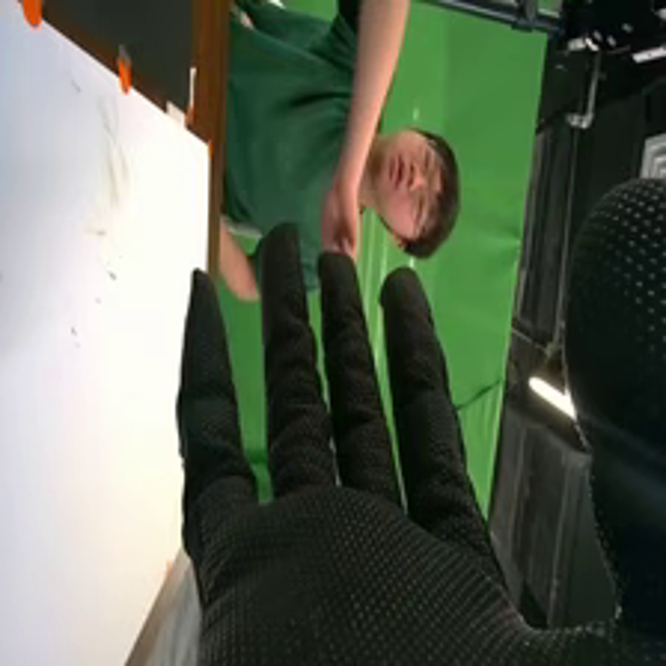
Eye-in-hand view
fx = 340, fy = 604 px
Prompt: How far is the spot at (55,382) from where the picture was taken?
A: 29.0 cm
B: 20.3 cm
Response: B

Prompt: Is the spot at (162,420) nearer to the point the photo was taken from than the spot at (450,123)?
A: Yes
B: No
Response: A

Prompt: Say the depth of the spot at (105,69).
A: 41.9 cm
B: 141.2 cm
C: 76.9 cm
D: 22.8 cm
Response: D

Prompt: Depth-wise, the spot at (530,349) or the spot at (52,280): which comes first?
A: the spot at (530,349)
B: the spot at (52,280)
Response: B

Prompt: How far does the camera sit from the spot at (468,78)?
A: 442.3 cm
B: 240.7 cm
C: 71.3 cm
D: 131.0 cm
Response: D

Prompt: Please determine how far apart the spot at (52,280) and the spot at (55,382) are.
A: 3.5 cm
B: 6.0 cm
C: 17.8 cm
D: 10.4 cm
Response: A

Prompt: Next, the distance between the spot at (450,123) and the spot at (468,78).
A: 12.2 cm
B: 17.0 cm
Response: A

